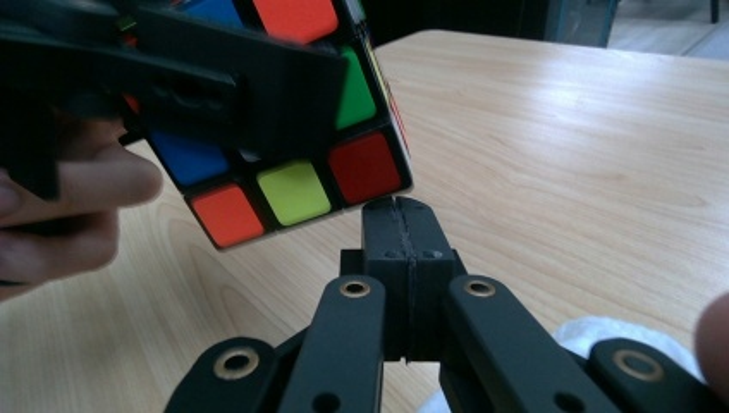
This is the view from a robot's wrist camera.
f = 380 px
Taking depth into account, the point at x=31, y=143 and the cube at x=293, y=172 are 4.9 cm apart.
The cube at x=293, y=172 has a depth from the camera of 8.7 cm.
The distance between the lens and the point at x=650, y=217 is 20.6 cm.
Between the point at x=710, y=47 and the point at x=224, y=219, the distance is 274.0 cm.
Comparing the point at x=609, y=66 with the point at x=224, y=219, the nearer to the camera is the point at x=224, y=219.
